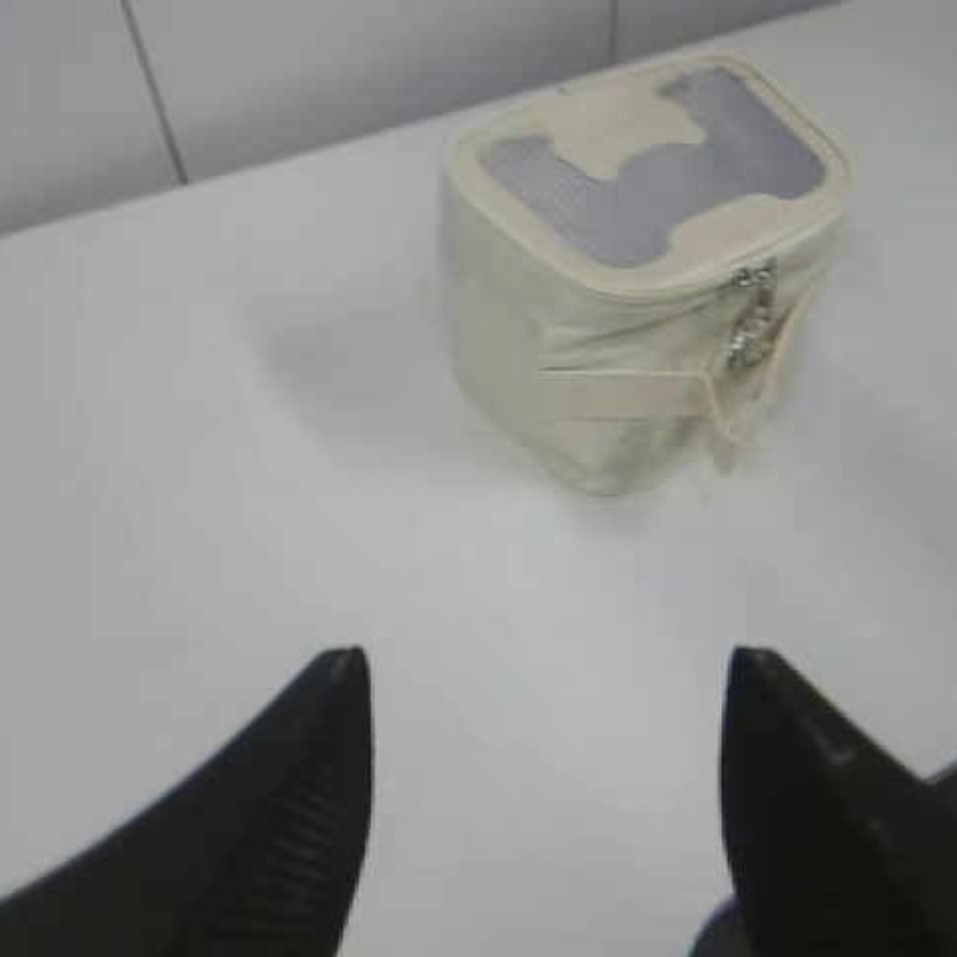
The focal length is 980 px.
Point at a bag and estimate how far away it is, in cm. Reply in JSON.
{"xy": [638, 218], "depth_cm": 37.9}
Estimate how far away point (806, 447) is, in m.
0.481
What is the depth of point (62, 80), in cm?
57.9
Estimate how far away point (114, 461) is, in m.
0.471
